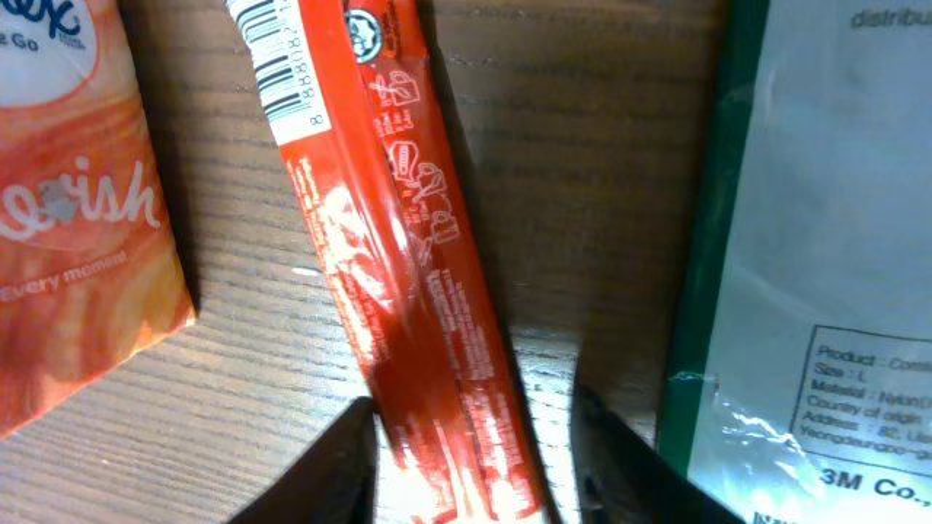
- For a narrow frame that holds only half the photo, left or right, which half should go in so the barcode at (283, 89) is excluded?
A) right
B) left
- A)
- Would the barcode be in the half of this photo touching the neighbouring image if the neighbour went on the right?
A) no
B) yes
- A)
